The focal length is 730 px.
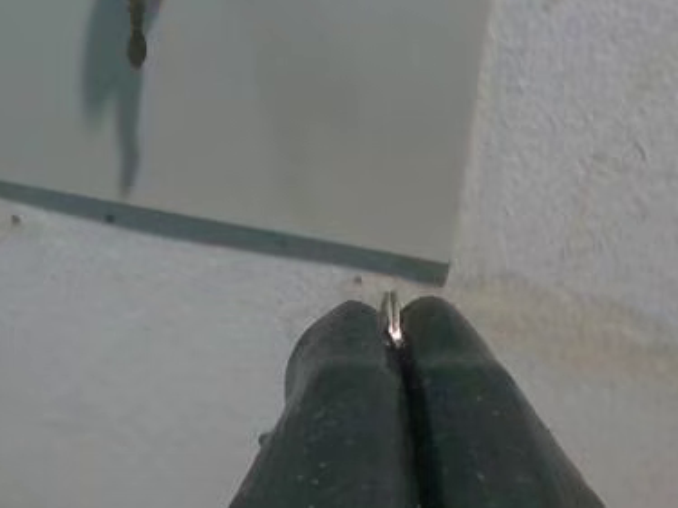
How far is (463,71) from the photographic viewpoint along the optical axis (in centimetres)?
25.3

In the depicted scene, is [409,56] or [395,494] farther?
[409,56]

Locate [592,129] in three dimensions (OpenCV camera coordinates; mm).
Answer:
(85, -42, 251)

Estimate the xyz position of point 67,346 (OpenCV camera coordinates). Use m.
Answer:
(-0.131, 0.045, 0.352)

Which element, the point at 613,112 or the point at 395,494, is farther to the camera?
the point at 613,112

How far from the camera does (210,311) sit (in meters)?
0.318

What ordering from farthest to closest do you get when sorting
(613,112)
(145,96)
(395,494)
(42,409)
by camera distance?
(42,409) → (145,96) → (613,112) → (395,494)

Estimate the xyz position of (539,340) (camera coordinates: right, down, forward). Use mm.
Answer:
(76, 33, 278)

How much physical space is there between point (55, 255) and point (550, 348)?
22.1 cm

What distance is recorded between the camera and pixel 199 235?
30.7 cm

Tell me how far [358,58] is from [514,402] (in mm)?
205

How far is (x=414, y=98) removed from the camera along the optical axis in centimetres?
25.8

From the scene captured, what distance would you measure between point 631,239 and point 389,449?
0.217 metres

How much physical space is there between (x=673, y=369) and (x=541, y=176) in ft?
0.284

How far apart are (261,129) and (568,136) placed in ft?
0.365

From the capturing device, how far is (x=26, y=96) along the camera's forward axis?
0.311 meters

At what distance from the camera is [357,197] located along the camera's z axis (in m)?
0.276

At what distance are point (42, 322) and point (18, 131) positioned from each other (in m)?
0.092

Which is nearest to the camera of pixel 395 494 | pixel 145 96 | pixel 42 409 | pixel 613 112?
pixel 395 494

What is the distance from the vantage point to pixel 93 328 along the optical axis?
0.343 m

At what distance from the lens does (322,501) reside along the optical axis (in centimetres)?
5.9

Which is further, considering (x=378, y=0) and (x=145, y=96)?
(x=145, y=96)

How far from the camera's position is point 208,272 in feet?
1.024
